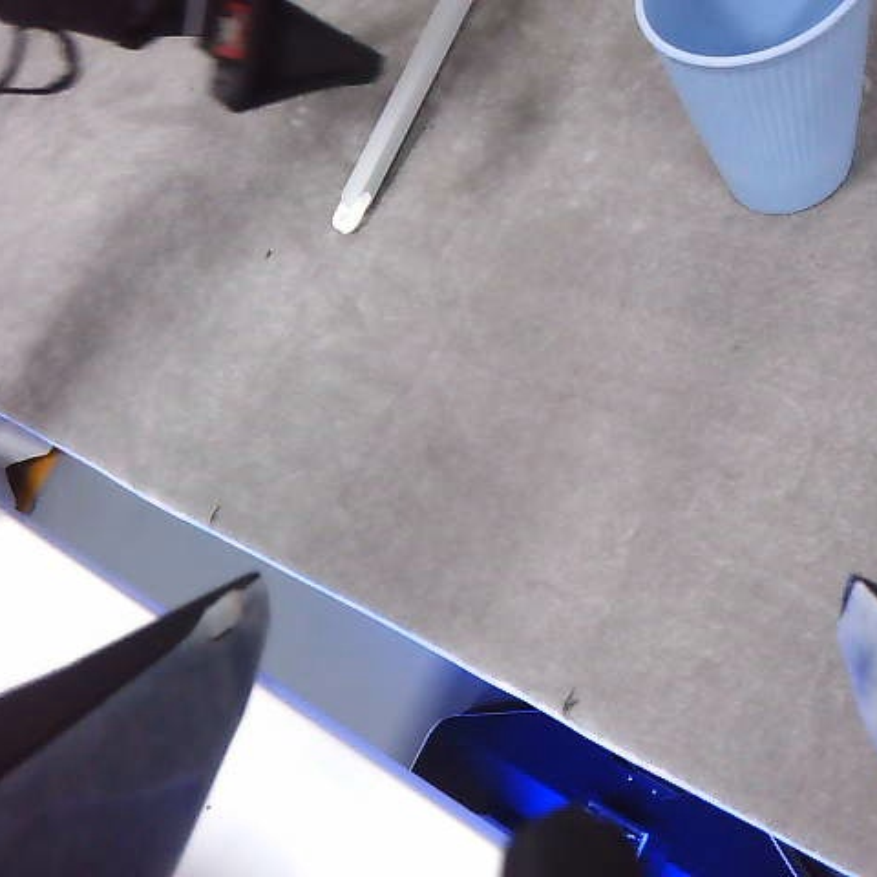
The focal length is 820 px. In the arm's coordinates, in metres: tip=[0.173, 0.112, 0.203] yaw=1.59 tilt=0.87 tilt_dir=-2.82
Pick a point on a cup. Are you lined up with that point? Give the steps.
Cup: pixel (764, 103)
Where the gripper would land, going straight down: (732, 730)
Error right in the image ~ 0.041 m
Error up in the image ~ 0.199 m
Image right, in the arm's axes = (cos(yaw), sin(yaw)) = (cos(1.59), sin(1.59)) = (-0.019, 1.000)
Image up, in the arm's axes = (-sin(yaw), cos(yaw)) = (-1.000, -0.019)
Move = error right * image right + error up * image up = 0.041 * (-0.019, 1.000) + 0.199 * (-1.000, -0.019) = (-0.200, 0.037) m
Goal = tip + move = (0.173, 0.112) + (-0.200, 0.037) = (-0.027, 0.149) m
Length of the move = sqrt((-0.200)**2 + 0.037**2) = 0.203 m
Lined up (within 0.02 m)? 0.203 >= 0.02, so no
